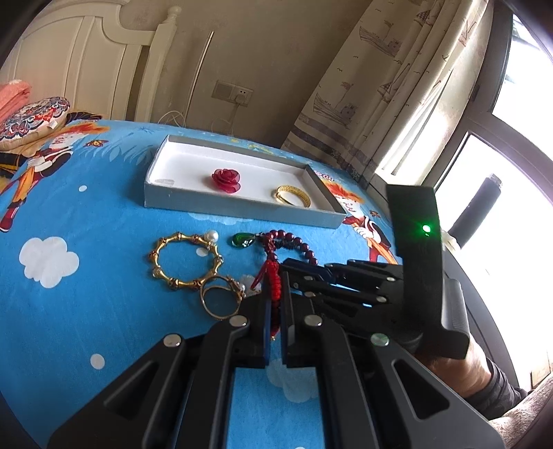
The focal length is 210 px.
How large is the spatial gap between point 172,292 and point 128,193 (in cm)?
15.4

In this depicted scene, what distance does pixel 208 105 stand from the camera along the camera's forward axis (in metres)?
0.834

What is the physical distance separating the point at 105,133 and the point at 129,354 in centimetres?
40.5

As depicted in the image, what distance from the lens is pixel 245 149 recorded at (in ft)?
1.264

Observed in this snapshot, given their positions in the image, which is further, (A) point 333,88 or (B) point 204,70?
(B) point 204,70

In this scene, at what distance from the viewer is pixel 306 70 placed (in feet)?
2.682

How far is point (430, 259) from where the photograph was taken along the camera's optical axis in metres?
0.091

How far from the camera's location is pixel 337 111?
2.241 ft

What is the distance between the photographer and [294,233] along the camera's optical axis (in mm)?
297

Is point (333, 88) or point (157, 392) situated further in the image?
point (333, 88)

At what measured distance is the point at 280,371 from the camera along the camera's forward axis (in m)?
0.148

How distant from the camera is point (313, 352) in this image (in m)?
0.065

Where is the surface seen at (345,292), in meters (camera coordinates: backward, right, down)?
(-0.141, 0.049, 0.046)

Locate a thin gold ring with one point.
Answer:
[221,297]

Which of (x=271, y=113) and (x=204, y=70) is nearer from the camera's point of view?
(x=204, y=70)

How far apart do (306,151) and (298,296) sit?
74.8cm

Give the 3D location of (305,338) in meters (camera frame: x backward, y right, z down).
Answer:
(-0.071, 0.011, 0.041)

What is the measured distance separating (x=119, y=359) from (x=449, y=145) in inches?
43.69
